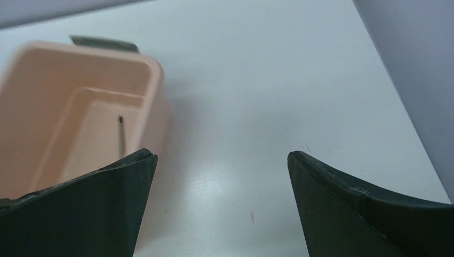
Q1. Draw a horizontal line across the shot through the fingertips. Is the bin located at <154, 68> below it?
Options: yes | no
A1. no

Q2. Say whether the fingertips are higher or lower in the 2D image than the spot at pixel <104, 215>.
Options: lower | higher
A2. higher

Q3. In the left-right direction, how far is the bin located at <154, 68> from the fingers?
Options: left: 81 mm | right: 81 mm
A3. left: 81 mm

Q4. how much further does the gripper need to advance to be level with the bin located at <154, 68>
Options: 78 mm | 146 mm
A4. 146 mm

